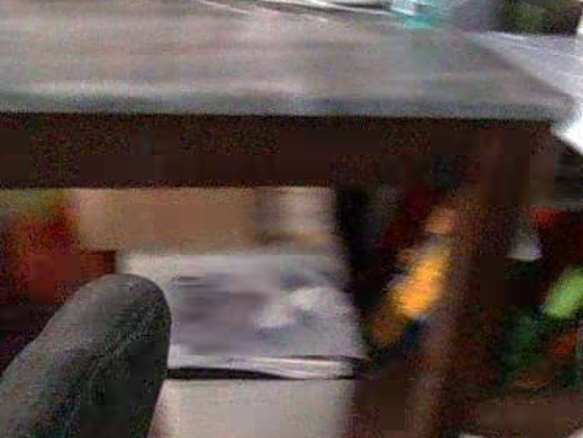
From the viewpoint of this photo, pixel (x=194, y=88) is 21 inches away.
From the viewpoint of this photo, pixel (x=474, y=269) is 27 inches away.
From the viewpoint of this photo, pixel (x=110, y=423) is 3 inches away.
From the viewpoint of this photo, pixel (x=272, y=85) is 22 inches away.
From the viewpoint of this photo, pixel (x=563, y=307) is 42 inches away.
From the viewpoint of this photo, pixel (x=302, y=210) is 45 inches away.
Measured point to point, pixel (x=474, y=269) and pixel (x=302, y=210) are 20 inches apart.
